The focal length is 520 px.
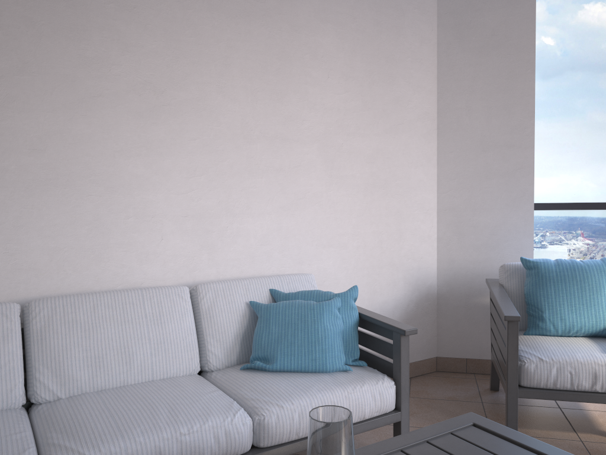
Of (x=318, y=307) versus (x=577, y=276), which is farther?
(x=577, y=276)

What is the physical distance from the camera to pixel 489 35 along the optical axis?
129 inches

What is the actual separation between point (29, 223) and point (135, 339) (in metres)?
0.65

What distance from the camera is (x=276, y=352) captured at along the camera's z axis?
7.22 ft

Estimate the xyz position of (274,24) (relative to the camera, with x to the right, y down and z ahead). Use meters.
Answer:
(-0.15, -1.06, 2.74)

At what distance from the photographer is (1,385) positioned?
1872mm

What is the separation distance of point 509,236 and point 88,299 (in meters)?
2.50

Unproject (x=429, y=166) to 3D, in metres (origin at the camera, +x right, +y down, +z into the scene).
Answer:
(0.81, -0.39, 3.37)

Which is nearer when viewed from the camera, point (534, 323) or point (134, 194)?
point (134, 194)

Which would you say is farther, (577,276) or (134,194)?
(577,276)

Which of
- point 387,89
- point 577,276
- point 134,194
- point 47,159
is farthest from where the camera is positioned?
point 387,89

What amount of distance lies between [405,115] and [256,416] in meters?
2.08

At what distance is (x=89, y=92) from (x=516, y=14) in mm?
2556

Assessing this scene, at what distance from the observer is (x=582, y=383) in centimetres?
239

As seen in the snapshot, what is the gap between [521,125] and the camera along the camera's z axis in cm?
327

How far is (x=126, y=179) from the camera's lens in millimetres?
2373

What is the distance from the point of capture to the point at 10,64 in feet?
6.94

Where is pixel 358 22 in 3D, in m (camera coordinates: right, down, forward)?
(0.32, -1.18, 3.03)

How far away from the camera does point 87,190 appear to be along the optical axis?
90.0 inches

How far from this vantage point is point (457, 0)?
332cm

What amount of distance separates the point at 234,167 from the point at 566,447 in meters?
2.04

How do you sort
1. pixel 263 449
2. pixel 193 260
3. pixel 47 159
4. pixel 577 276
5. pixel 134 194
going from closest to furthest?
pixel 263 449, pixel 47 159, pixel 134 194, pixel 193 260, pixel 577 276

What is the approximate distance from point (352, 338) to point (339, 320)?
0.32ft
